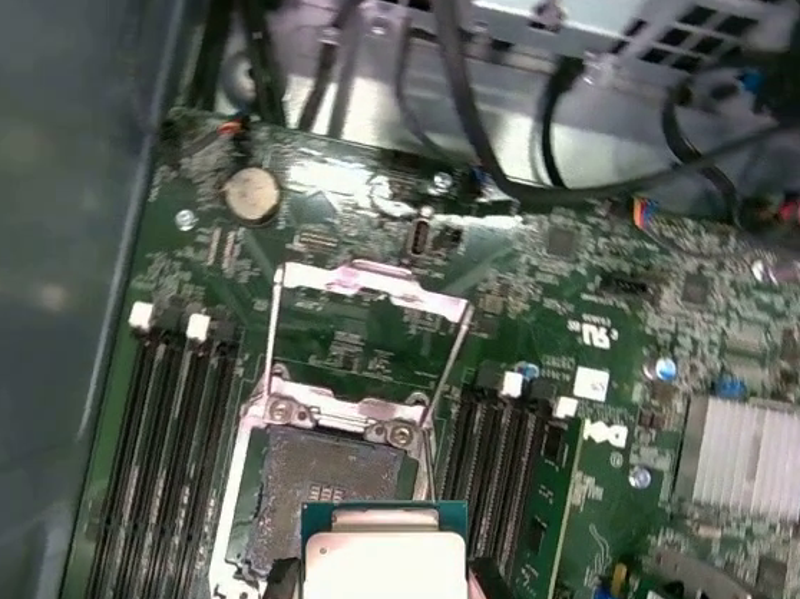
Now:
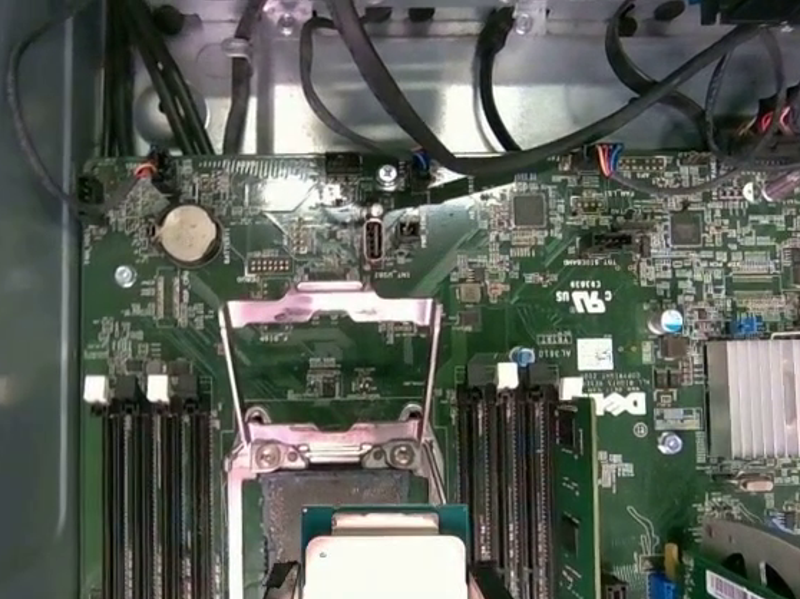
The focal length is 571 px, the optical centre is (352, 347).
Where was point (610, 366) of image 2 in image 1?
[602, 397]
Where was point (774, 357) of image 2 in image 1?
[748, 421]
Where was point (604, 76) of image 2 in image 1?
[653, 138]
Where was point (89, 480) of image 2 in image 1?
[113, 397]
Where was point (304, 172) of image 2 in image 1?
[368, 163]
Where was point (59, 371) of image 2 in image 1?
[109, 292]
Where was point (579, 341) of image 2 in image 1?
[580, 369]
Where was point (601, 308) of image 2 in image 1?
[605, 344]
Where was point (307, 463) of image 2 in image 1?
[314, 424]
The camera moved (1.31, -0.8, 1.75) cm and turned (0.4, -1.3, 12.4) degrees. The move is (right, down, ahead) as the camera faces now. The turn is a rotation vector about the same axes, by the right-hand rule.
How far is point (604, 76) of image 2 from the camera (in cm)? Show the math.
Match in image 1: (653, 138)
Lens distortion: small
Without the rotation = (653, 138) rotated by (-0.4, 1.3, -12.4) degrees = (617, 79)
Shift in x = 617 - 604 = 13 px
Pixels from centre = 617 - 352 = 265 px
Depth = (focal length × move right - pixels from centre × move ahead) / shift = (571 × 1.31 - 265 × 1.75) / 13 = (748.01 - 463.75) / 13 = 284.26 / 13 = 21.9 cm
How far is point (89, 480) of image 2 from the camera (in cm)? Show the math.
Match in image 1: (113, 397)
Lens distortion: small
Without the rotation = (113, 397) rotated by (-0.4, 1.3, -12.4) degrees = (144, 449)
Shift in x = 144 - 89 = 55 px
Pixels from centre = 144 - 352 = -208 px
Depth = (focal length × move right - pixels from centre × move ahead) / shift = (571 × 1.31 - (-208) × 1.75) / 55 = (748.01 - (-364)) / 55 = 1112.01 / 55 = 20.2 cm
